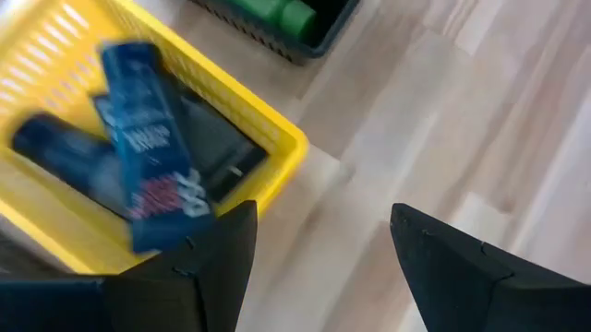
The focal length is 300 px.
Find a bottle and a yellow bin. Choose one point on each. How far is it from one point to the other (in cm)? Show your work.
Bottle: pixel (72, 153), depth ≈ 17.2 cm
Yellow bin: pixel (54, 32), depth ≈ 17.4 cm
Offset in the image plane ≈ 7.2 cm
Depth offset = 17.4 - 17.2 = 0.2 cm
Distance = √(offset in the image plane² + depth offset²) = √(7.2² + 0.2²) = 7.2 cm
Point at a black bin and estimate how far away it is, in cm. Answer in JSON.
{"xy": [298, 51], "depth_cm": 15.9}
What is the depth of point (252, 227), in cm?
9.8
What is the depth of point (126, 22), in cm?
16.4
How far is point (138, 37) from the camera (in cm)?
17.1
